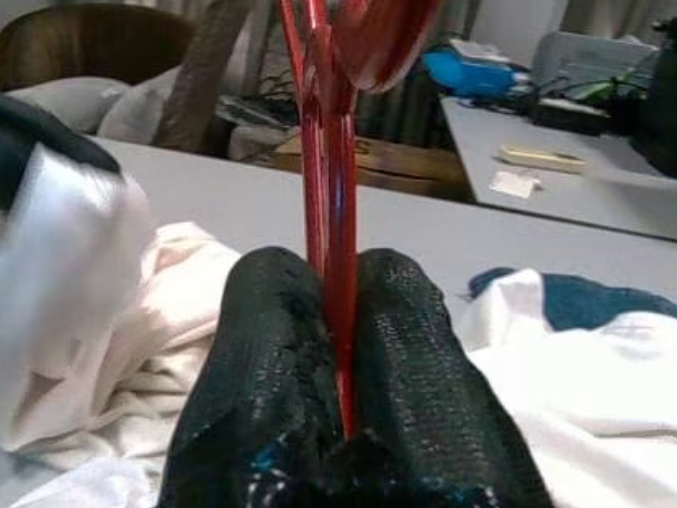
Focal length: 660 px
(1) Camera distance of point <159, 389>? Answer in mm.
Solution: 313 millimeters
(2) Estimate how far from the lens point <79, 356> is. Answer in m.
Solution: 0.258 meters
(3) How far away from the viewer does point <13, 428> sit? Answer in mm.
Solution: 259 millimeters
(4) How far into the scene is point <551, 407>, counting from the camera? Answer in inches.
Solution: 9.7 inches
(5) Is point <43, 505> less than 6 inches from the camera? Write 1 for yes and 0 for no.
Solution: 0
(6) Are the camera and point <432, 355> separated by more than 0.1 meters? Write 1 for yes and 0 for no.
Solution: 0
